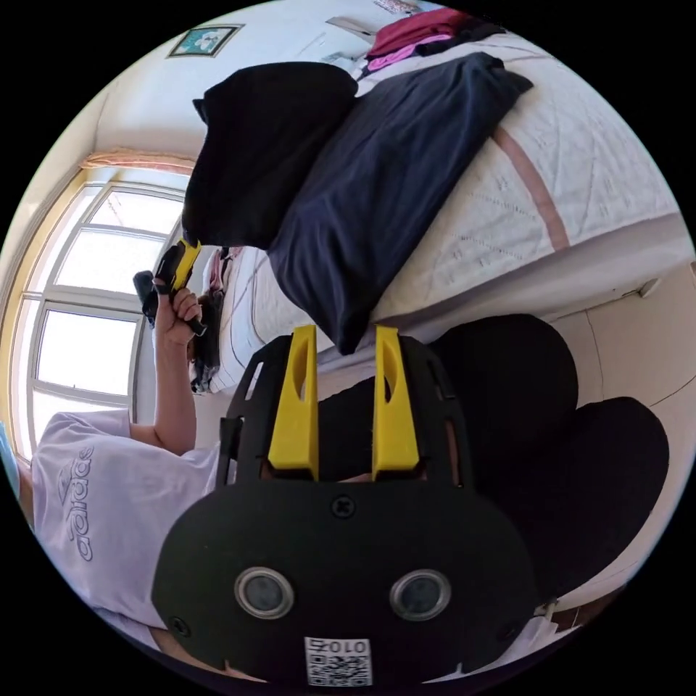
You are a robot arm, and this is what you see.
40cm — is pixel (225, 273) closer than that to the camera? no
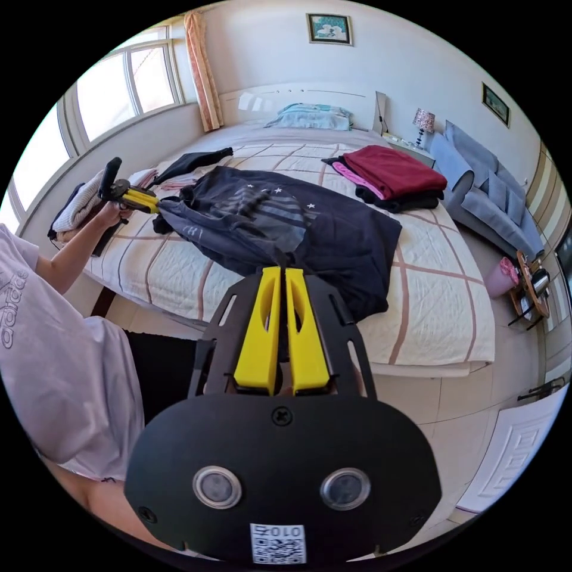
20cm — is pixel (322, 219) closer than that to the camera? no
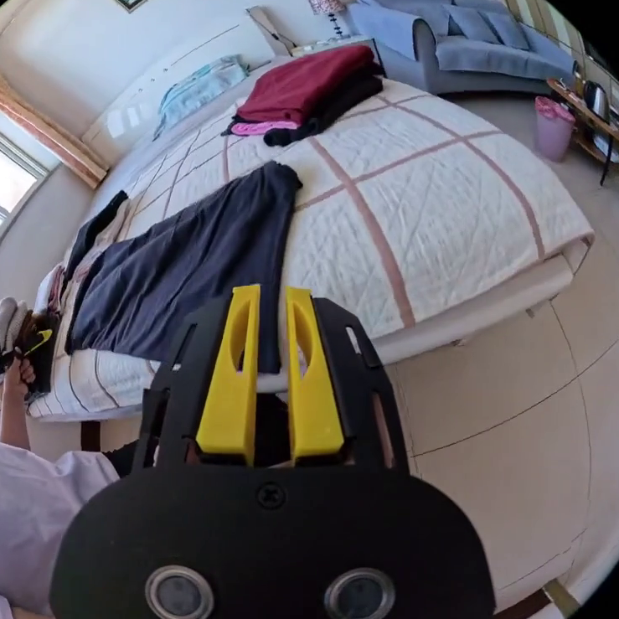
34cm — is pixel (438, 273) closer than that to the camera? yes
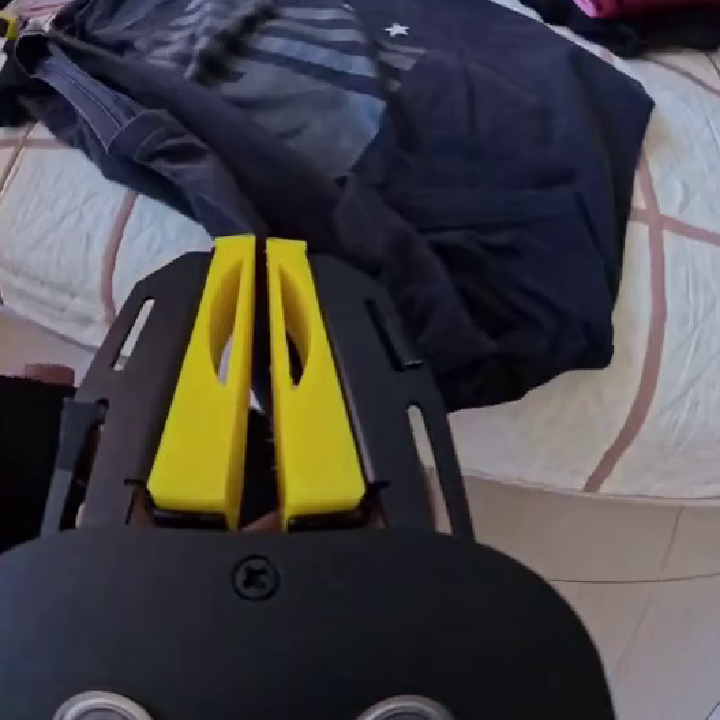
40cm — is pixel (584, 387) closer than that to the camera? yes
